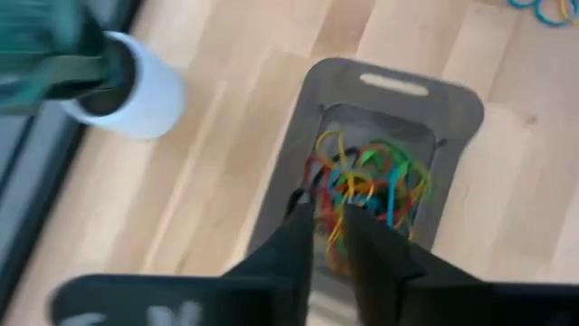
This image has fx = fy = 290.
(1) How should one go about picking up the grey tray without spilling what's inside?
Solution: Grip it firmly by the rim or the end with the slot, and keep it level while lifting.
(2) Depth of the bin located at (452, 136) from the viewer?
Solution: Maybe 261 mm.
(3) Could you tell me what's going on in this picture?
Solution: A dark gripper reaches in from the bottom edge over a grey tray holding a tangle of colourful rubber bands, on a light wooden surface. A white pot with a green plant stands at the upper left, and a few more bands lie at the top right corner.
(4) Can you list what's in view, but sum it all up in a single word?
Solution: Assortment
